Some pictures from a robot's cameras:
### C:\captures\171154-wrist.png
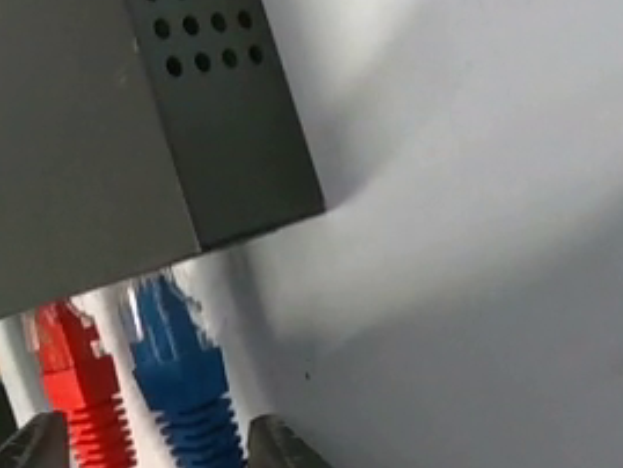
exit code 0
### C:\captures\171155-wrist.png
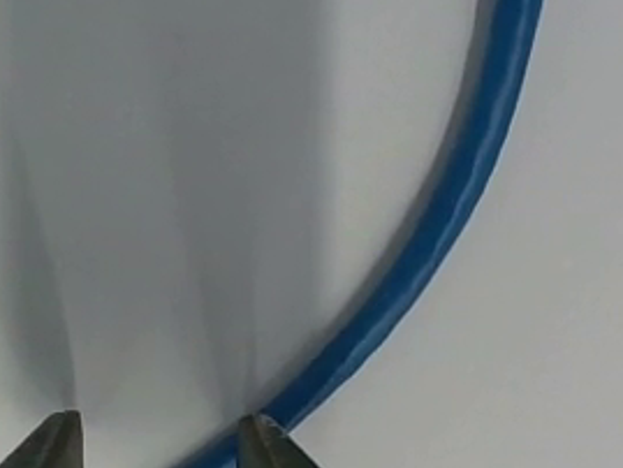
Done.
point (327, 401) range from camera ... 6 inches
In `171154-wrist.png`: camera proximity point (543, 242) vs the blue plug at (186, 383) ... point (543, 242)
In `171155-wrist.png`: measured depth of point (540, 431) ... 7 inches
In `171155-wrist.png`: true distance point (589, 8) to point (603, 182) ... 1 inch
